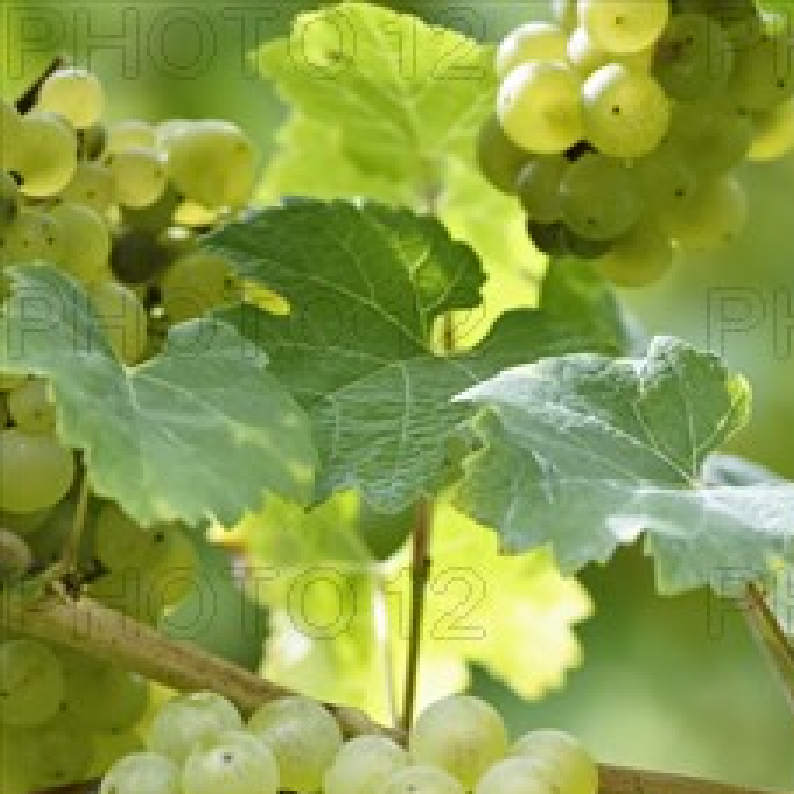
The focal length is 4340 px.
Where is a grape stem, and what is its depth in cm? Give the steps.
Position in the image: (417, 603)
Edge pixels: (407, 725), (428, 498)
Span in the image = √((428 - 407)² + (725 - 498)²) = 228 px
True span ≈ 4.0 cm
Depth = focal length · true span / span in the image = 4340 · 4.0 / 228 = 76.1 cm
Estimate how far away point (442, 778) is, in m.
0.652
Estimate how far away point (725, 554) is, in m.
0.655
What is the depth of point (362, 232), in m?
0.751
